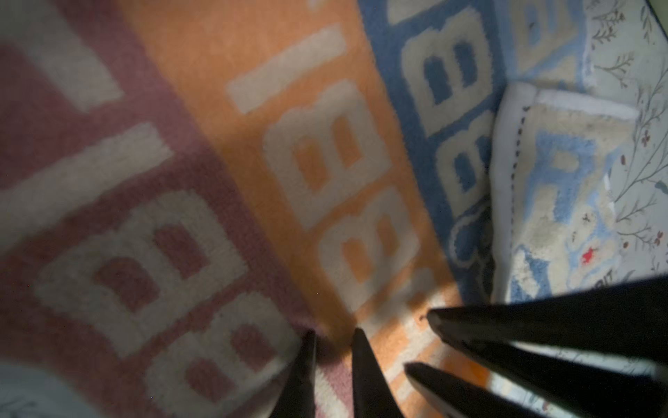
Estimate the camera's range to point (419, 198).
Somewhere near 9.7 centimetres.
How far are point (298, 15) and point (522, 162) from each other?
My estimate is 11.1 centimetres.
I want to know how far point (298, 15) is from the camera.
Maybe 6.7 centimetres.
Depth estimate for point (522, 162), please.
10.9 centimetres from the camera.
